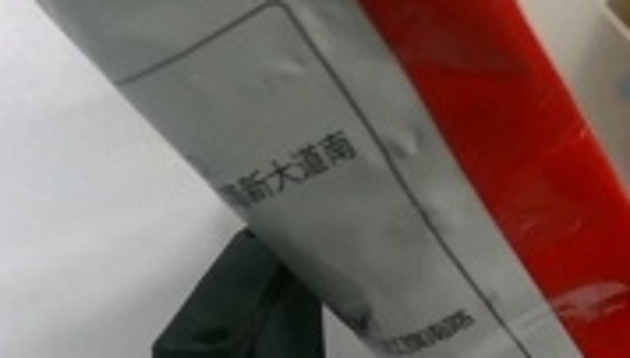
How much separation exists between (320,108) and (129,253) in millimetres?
174

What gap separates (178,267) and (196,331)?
0.157 m

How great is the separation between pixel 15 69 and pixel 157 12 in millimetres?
225

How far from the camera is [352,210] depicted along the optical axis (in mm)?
73

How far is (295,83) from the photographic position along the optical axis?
67mm

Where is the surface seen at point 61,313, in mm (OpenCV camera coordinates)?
(-67, 37, 220)

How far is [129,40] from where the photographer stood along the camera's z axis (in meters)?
0.067

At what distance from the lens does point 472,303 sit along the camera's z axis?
0.249 feet

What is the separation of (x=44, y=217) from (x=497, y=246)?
0.191 meters

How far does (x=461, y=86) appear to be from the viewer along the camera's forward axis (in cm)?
6.6

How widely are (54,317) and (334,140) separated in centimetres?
17.1

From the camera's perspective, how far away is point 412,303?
0.255 ft

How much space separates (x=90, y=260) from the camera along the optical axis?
23.0 centimetres

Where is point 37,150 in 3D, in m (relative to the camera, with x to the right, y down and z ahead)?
(-0.083, -0.008, 0.253)

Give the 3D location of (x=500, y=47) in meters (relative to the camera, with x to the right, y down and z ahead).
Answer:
(0.016, -0.011, 0.065)

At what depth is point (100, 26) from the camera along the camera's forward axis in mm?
66

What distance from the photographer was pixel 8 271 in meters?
0.228
